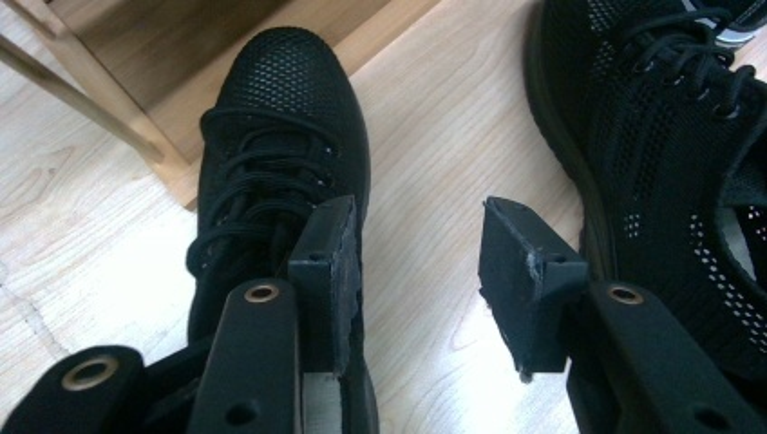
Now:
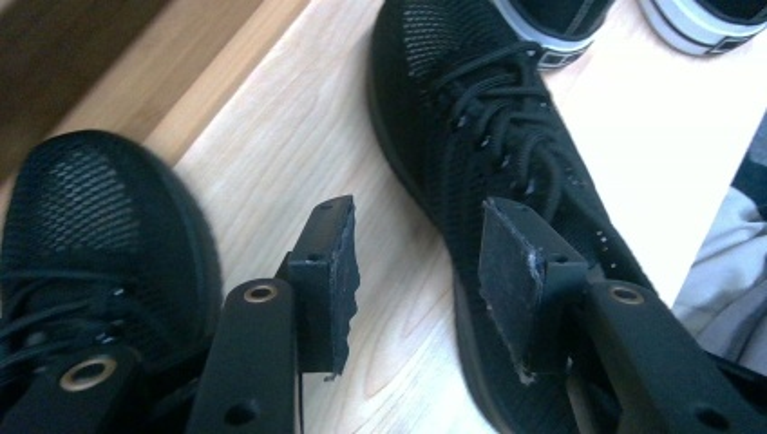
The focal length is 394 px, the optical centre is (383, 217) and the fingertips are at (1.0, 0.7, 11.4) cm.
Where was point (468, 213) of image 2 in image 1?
[642, 150]
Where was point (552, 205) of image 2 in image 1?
[759, 131]
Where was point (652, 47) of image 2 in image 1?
out of view
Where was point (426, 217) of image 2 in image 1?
[562, 169]
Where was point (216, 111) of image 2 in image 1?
[385, 43]
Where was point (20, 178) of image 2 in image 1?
[243, 51]
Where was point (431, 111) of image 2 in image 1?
[611, 61]
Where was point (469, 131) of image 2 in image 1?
[660, 72]
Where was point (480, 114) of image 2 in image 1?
[674, 59]
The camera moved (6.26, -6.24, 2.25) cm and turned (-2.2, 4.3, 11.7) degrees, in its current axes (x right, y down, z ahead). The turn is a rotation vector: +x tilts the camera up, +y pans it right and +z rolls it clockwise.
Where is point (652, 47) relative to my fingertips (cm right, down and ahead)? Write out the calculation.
Match in image 1: out of view, so can't triangulate
Depth ≈ 26.9 cm
Right of the camera ≈ 18.6 cm
Down from the camera ≈ -11.7 cm
Offset = (right, down, depth) − fingertips = (18.6, -11.7, 26.9) − (1.0, 0.7, 11.4) = (17.6, -12.4, 15.5) cm
Between the fingers? no
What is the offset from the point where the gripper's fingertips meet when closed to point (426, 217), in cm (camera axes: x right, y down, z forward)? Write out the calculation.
Match in image 1: (562, 169)
Lens distortion: small
Corrected for the turn = (562, 169) rotated by (2.2, -4.3, -11.7) degrees = (514, 124)
Disparity in y = 124 − 217 = -93 px
Pixels from centre = 124 − 217 = -93 px
Depth = (focal length × move down − pixels from centre × move ahead) / disparity = (394 × (-6.24) − (-93) × 2.25) / (-93) = (-2458.56 − (-209.25)) / (-93) = -2249.31 / (-93) = 24.2 cm
Right of the camera = (x − centre x) × depth / focal length = (426 − 383) × 24.2 / 394 = 2.6 cm
Down from the camera = (y − centre y) × depth / focal length = (217 − 217) × 24.2 / 394 = 0.0 cm
Offset = (right, down, depth) − fingertips = (2.6, 0.0, 24.2) − (1.0, 0.7, 11.4) = (1.6, -0.7, 12.8) cm
Between the fingers? no
